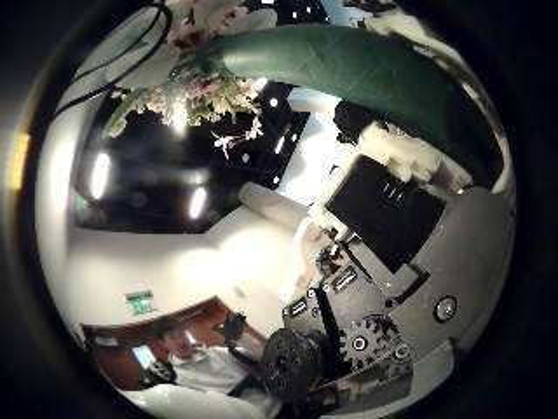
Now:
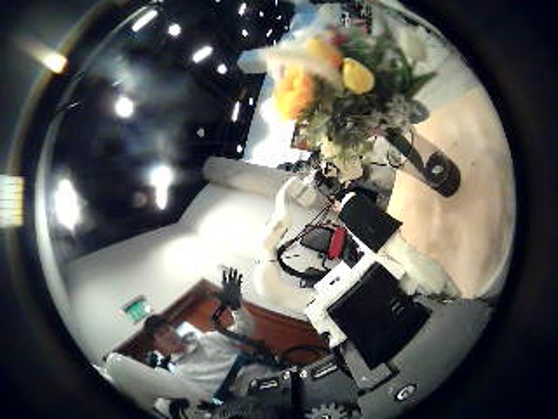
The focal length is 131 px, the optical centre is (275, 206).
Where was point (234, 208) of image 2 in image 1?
[261, 235]
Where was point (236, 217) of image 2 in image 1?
[261, 244]
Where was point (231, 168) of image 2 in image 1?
[265, 197]
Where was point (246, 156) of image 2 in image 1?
[281, 188]
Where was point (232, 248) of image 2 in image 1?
[251, 274]
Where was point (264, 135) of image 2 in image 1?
[300, 172]
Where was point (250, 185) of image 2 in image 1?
[280, 218]
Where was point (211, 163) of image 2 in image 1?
[248, 187]
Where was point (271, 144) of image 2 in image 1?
[306, 180]
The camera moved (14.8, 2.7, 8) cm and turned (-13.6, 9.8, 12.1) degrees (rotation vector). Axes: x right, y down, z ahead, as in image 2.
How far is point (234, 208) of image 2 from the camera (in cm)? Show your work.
Same point in image 1: (261, 235)
Lens distortion: small
With the camera's turn undone = (261, 235) rotated by (13.6, -9.8, -12.1) degrees = (242, 209)
Shift in x = 242 - 234 = 8 px, too small to triangulate
Depth by eye ~ 266.7 cm
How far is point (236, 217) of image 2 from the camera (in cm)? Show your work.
Same point in image 1: (261, 244)
Lens distortion: small
With the camera's turn undone = (261, 244) rotated by (13.6, -9.8, -12.1) degrees = (244, 217)
Shift in x = 244 - 236 = 8 px, too small to triangulate
Depth by eye ~ 252.4 cm
